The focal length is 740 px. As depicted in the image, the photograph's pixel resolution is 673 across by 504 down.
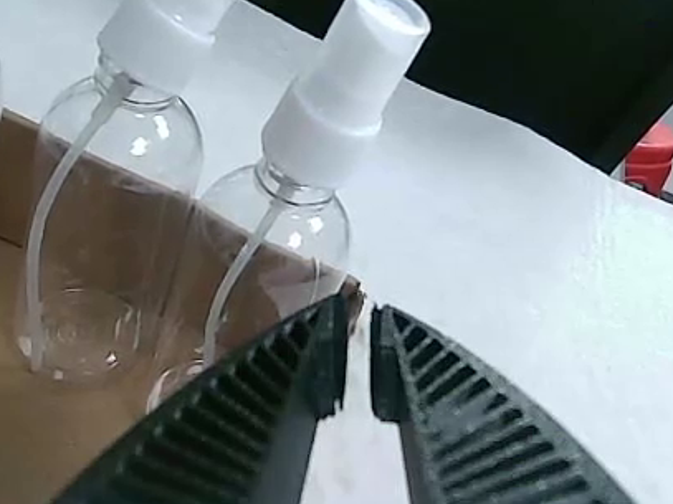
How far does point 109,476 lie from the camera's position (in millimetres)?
97

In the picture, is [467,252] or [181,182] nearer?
[181,182]

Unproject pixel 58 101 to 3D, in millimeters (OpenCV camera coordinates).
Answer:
(-75, -41, 207)

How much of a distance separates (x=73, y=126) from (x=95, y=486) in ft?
0.426

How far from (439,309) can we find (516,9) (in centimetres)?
31.0

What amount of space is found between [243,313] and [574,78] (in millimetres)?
446

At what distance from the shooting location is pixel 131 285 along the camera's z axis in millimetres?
242

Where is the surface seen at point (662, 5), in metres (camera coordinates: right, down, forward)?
(0.227, -0.171, 0.496)

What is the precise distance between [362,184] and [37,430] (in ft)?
0.617

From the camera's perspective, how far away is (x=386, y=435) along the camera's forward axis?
27.9cm

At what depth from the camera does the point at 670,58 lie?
0.526 m

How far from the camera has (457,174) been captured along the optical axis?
0.414 metres

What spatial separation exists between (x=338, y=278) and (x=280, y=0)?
1.522 ft

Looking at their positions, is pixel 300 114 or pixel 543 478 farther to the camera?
pixel 300 114

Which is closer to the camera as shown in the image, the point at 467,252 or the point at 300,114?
the point at 300,114

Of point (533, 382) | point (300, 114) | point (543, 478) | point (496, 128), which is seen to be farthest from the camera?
point (496, 128)

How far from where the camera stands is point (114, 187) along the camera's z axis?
0.688 ft

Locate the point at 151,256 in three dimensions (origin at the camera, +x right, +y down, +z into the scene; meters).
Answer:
(-0.056, 0.001, 0.233)

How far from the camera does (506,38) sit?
56.3cm

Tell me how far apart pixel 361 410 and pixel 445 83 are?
0.389 metres

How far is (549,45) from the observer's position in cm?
55.5

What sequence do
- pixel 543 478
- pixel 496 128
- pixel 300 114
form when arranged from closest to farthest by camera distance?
pixel 543 478, pixel 300 114, pixel 496 128

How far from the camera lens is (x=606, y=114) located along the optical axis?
574 mm
